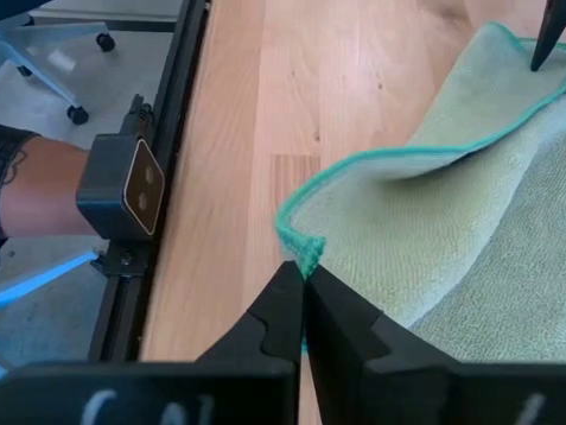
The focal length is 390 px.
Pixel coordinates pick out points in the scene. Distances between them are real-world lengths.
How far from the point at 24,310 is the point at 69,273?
140 millimetres

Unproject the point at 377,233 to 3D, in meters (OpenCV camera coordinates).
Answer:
(0.057, 0.012, 0.233)

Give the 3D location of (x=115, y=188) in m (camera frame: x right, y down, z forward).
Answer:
(-0.082, -0.012, 0.185)

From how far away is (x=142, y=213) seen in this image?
0.21 meters

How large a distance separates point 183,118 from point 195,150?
31mm

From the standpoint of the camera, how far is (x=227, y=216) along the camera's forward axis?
0.24 metres

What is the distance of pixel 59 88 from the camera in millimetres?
1278

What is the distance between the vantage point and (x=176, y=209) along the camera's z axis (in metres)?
0.24

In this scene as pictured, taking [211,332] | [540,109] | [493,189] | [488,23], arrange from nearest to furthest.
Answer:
[211,332], [493,189], [540,109], [488,23]

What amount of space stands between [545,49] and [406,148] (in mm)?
144

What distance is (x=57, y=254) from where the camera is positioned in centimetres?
104.8

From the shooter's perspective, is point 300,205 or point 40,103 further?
point 40,103

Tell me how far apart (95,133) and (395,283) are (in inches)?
51.79

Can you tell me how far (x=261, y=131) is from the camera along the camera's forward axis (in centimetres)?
27.6

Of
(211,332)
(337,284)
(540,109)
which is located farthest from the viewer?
(540,109)

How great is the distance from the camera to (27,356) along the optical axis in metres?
0.94

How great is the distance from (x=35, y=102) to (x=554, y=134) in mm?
1541

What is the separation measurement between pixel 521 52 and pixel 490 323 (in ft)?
0.76

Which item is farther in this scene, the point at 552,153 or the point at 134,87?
the point at 134,87

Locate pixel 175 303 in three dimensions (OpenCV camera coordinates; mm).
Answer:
(-61, 51, 215)

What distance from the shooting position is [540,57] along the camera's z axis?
0.30 metres

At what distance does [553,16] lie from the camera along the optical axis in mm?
281

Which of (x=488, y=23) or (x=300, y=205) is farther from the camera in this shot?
(x=488, y=23)
